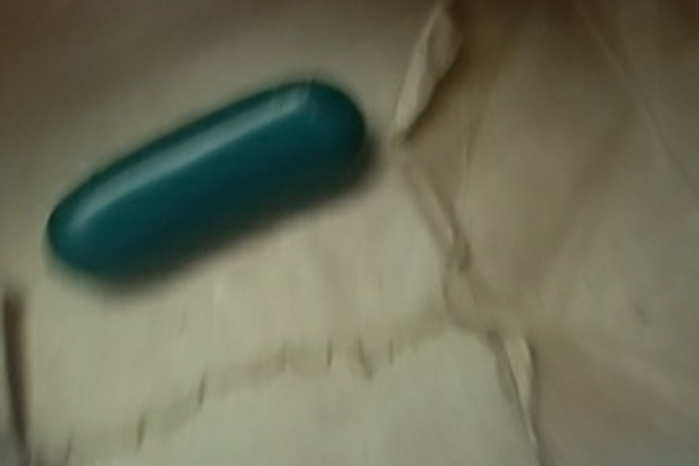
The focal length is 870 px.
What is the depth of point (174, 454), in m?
0.189
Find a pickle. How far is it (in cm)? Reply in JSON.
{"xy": [210, 179], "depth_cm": 18.4}
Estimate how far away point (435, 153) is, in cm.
18.7
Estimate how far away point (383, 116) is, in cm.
19.1
